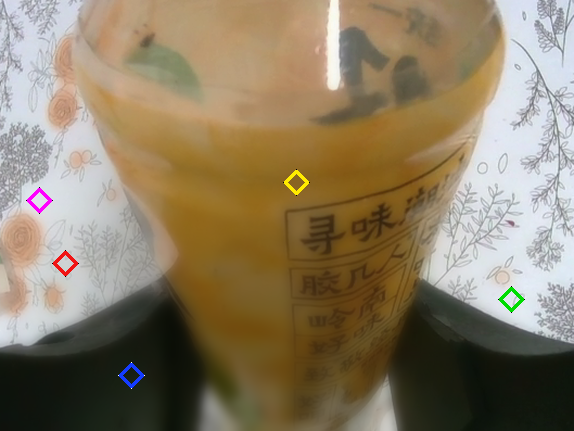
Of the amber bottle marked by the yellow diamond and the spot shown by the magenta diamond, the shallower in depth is the amber bottle marked by the yellow diamond.
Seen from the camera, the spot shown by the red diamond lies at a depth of 32 centimeters.
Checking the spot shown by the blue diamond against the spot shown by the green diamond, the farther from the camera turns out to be the spot shown by the green diamond.
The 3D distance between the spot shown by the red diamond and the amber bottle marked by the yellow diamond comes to 32 centimeters.
